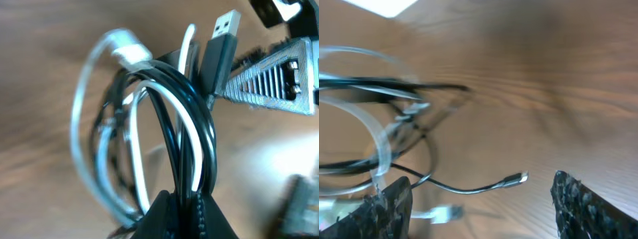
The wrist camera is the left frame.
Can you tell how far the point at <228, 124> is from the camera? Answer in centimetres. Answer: The camera is 54.4 cm from the point at <228, 124>.
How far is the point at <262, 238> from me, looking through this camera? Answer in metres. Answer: 0.470 m or so.
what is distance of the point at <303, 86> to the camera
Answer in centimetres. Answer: The point at <303, 86> sits about 18.3 cm away.
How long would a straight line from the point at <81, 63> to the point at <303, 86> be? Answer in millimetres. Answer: Best guess: 353 mm.
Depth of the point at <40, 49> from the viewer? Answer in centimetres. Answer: About 39.6 cm.
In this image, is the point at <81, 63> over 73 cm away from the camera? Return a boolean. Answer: false
